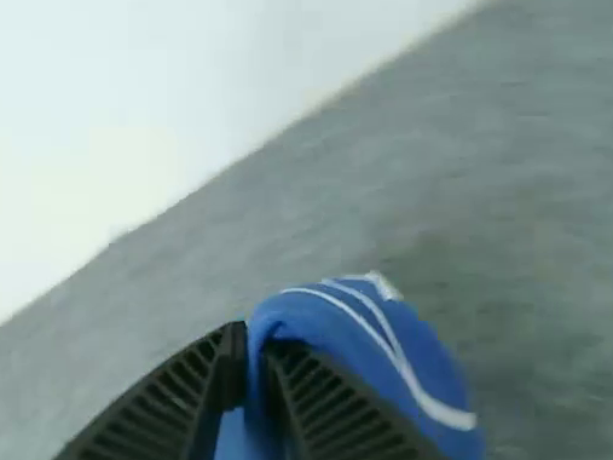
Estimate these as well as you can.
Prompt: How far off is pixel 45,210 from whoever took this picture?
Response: 46.3 centimeters

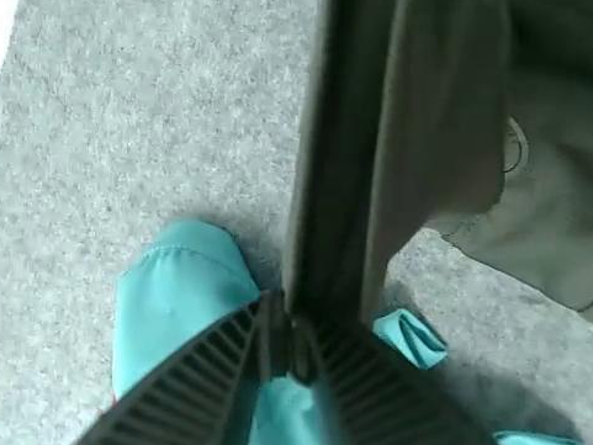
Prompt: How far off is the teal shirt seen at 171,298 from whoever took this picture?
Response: 24.2 centimeters

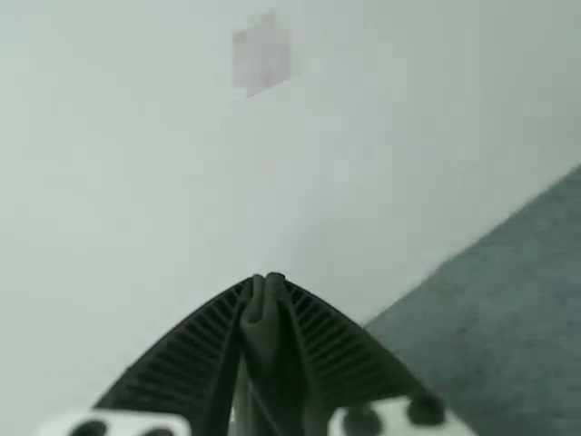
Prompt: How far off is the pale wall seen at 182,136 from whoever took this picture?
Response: 43.2 centimeters

